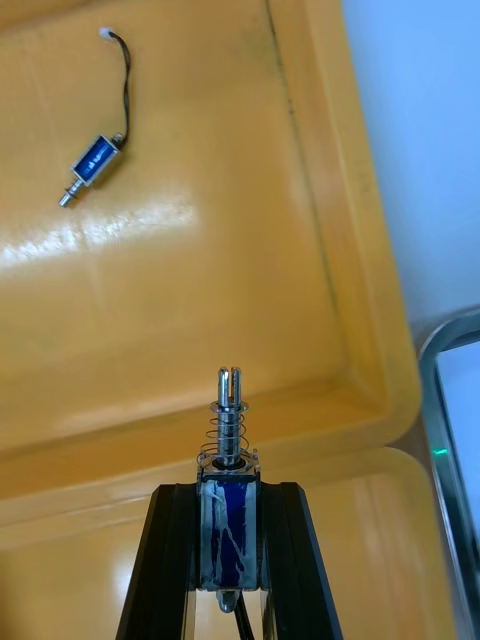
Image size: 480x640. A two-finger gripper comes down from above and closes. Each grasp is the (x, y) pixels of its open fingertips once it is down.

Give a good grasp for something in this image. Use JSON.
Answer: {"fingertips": [[79, 143], [121, 185]]}

